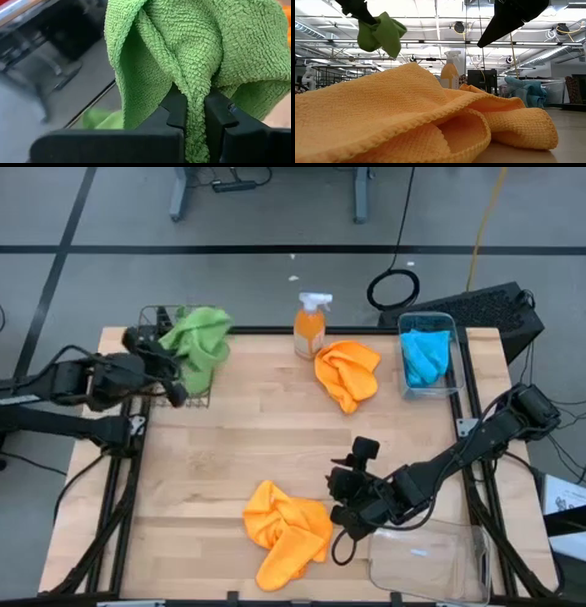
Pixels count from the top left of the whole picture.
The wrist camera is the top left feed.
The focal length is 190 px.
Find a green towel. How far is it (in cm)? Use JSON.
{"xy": [195, 129], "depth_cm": 8.3}
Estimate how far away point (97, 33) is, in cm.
261.8
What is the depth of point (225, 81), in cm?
9.8
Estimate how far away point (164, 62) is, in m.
0.094
